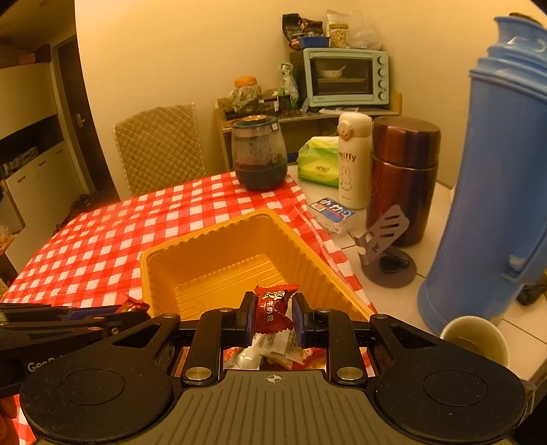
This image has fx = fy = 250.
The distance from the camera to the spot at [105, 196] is 266.5 centimeters.
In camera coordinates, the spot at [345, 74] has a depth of 107.7 centimeters.
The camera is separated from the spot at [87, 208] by 242.3 centimeters.
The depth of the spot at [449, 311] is 23.0 centimeters.
